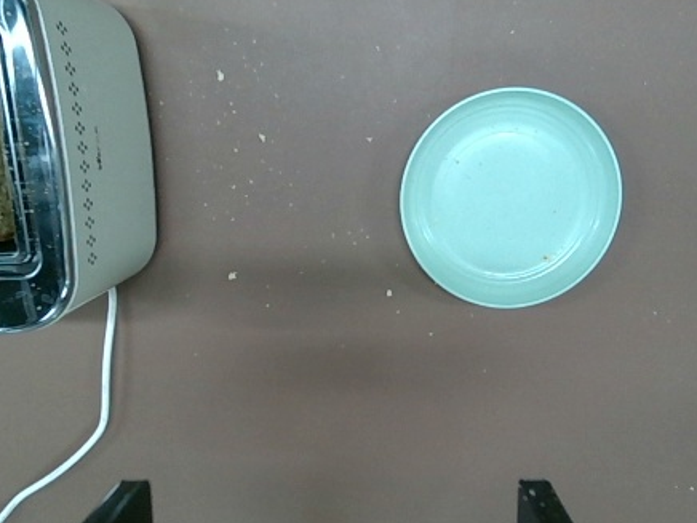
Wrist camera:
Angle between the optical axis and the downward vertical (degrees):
13°
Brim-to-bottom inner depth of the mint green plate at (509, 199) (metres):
0.014 m
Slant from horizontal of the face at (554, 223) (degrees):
2°
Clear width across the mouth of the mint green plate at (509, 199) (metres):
0.186 m
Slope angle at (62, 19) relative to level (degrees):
89°
